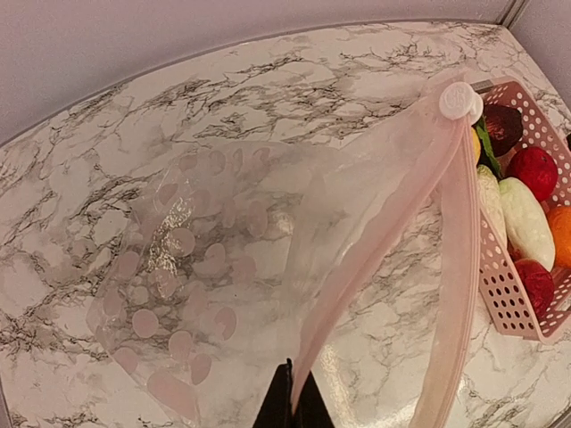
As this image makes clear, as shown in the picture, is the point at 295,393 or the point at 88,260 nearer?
the point at 295,393

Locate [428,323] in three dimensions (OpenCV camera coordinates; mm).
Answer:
(152, 114, 296)

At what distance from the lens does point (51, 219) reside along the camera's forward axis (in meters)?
0.332

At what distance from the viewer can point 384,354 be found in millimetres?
287

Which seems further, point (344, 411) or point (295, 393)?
point (344, 411)

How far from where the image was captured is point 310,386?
0.248 feet

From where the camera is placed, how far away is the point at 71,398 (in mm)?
260

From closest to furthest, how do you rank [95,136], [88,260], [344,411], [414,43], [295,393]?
1. [295,393]
2. [344,411]
3. [88,260]
4. [95,136]
5. [414,43]

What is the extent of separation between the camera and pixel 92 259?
12.43 inches

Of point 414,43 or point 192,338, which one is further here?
point 414,43

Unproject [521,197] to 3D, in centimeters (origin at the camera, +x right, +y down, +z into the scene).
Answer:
(27.4, -2.7, 28.6)

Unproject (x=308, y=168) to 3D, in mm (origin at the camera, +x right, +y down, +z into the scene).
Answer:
(20, -60, 352)

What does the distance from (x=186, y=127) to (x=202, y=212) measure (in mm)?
127

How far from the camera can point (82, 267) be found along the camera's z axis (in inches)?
12.30

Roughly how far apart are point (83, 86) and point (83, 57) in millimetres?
60

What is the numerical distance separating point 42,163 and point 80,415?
37.2 centimetres

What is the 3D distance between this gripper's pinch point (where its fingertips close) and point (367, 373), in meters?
0.230

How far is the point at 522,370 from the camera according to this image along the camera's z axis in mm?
272

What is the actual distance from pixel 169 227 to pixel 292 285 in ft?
0.509

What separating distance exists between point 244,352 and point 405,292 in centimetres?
18.3

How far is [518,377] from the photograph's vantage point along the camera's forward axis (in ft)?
0.882

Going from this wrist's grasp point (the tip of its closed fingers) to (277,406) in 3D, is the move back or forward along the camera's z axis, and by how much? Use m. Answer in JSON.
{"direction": "back", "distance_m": 0.026}

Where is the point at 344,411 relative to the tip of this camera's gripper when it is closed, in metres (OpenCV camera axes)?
(0.055, 0.147, 0.175)

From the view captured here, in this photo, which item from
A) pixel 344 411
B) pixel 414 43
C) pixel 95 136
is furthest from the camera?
pixel 414 43

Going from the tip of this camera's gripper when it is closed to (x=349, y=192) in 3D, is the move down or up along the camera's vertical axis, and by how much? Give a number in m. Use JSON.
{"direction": "up", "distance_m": 0.085}

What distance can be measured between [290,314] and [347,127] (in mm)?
240

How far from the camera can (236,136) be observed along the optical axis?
366 mm
